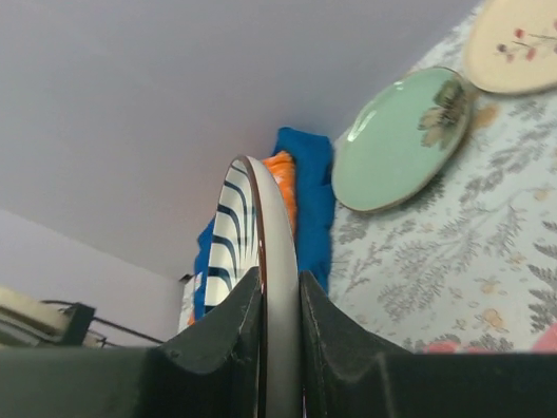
Q1. At what distance from the camera does pixel (415, 223) appear (centimetres)?
A1. Roughly 43.4 cm from the viewpoint.

Q2. Is pixel (232, 253) more remote from the camera than pixel (292, 34)? Yes or no?
A2. no

Q3. Going by depth from the camera, is pixel (517, 261) the nearer one relative to pixel (340, 295)? Yes or no?
A3. yes

Q4. In the actual world, pixel (415, 223) is how far from pixel (462, 263) (centimetres)?
A4. Roughly 8.0 cm.

Q5. checking depth order, pixel (21, 152) or pixel (462, 263) nearer the camera?
A5. Going with pixel (462, 263).

Q6. Distance, pixel (21, 152) to pixel (340, 295) (centimetres)?
A6. Estimated: 57.8 cm.

